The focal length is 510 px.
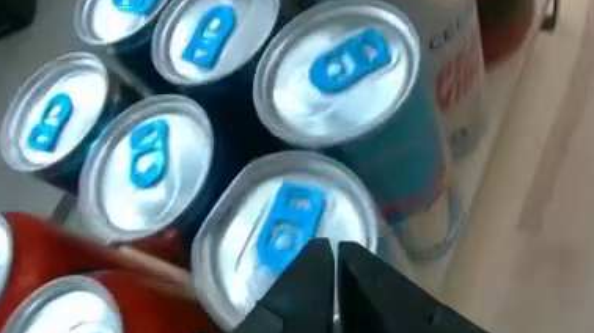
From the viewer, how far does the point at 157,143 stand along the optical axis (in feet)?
0.55

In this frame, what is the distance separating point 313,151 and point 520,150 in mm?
205

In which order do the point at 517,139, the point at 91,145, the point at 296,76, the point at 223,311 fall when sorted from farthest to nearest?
1. the point at 517,139
2. the point at 91,145
3. the point at 296,76
4. the point at 223,311

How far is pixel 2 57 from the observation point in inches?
83.03

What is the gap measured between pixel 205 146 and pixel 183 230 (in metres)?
0.03

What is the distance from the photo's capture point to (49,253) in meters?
0.20

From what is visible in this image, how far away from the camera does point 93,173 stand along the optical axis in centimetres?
17.5

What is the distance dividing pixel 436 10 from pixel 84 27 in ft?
0.46

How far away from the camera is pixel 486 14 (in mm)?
241

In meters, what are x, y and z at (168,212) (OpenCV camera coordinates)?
(-0.040, 0.014, 0.156)

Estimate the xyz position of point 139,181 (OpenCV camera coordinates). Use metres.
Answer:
(-0.051, 0.005, 0.164)

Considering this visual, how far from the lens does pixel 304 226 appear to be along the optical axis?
0.444 feet

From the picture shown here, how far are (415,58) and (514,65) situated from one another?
15.8cm

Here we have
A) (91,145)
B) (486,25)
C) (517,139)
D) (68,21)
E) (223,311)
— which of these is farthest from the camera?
(68,21)

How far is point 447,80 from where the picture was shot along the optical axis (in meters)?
0.20

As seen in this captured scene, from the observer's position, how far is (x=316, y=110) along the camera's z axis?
0.492 ft

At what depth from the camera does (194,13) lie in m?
0.19

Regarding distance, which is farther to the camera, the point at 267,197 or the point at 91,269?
the point at 91,269

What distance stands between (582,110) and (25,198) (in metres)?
1.77

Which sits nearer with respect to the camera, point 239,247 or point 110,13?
point 239,247

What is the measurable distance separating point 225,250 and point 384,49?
7.4cm

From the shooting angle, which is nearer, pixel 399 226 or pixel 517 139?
pixel 399 226

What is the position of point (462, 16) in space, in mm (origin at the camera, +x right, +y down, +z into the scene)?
(59, -53, 181)
